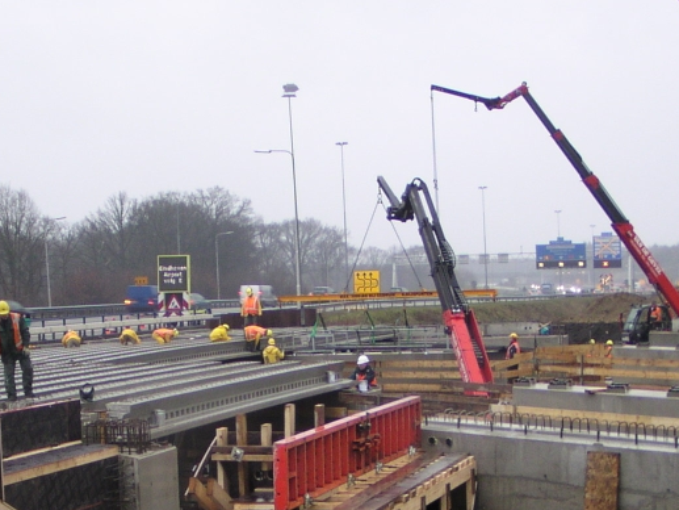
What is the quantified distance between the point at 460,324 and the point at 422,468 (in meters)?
11.2

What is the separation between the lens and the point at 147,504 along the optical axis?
592 inches

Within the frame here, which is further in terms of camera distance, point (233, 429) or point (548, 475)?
point (233, 429)

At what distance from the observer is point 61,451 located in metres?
14.5

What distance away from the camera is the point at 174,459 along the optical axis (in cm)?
1581

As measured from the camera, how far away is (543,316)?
215 feet

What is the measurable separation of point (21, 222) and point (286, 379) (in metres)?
48.7

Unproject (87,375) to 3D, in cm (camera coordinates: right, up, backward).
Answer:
(-566, -269, -2279)

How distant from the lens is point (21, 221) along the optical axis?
66.9 metres

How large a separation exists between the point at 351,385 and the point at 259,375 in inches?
110

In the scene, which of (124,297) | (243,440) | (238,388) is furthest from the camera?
(124,297)

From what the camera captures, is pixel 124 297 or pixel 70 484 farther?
pixel 124 297

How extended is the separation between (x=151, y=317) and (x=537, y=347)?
70.9 ft

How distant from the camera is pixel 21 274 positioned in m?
65.4

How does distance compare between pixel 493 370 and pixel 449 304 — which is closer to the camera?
pixel 449 304

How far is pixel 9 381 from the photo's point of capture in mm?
16524

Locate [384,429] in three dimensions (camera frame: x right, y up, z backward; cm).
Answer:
(52, -205, -1227)

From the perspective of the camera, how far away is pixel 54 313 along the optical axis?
48346 millimetres

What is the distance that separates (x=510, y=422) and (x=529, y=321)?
48.6 meters

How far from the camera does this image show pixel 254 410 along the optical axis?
20.3 m

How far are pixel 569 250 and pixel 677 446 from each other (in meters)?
72.5

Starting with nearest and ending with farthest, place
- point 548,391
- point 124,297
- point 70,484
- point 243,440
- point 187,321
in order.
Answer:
point 243,440, point 70,484, point 548,391, point 187,321, point 124,297

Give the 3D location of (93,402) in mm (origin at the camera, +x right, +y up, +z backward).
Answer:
(-4102, -2465, -16956)
